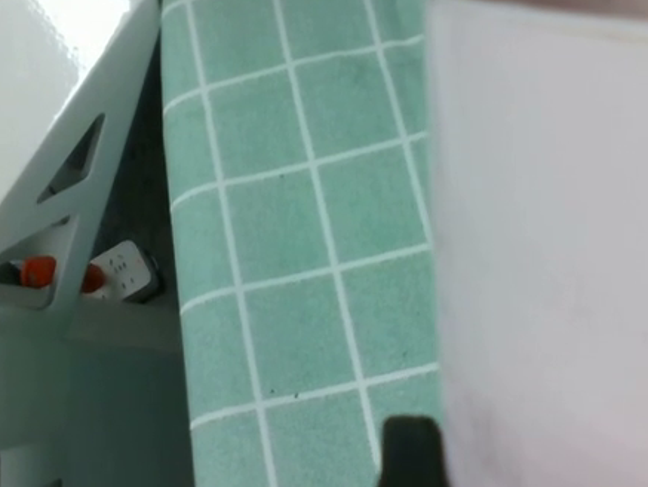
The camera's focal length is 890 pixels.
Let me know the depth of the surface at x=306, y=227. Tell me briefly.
It's 0.366 metres away.
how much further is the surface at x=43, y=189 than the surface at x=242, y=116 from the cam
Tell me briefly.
Depth difference is 0.082 metres.
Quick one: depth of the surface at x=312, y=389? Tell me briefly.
Maybe 0.343 metres.
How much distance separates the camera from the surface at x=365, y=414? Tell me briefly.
0.337 metres.
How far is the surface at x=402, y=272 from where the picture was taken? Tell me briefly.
0.354 metres, roughly.
